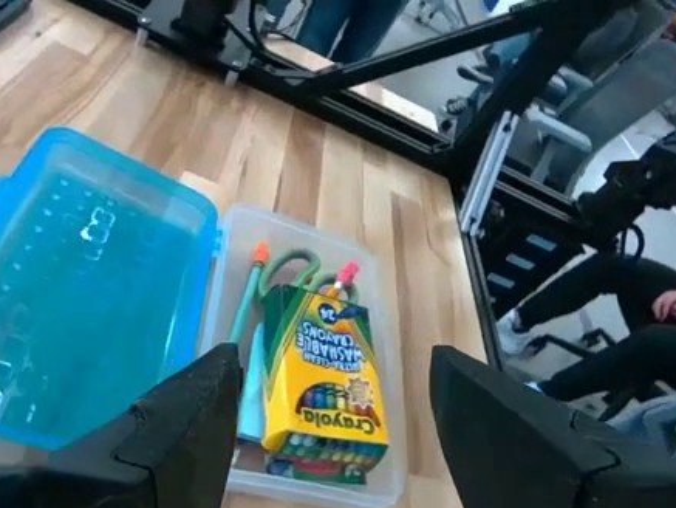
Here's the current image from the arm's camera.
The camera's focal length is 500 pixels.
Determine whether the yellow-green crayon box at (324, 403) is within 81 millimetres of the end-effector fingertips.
no

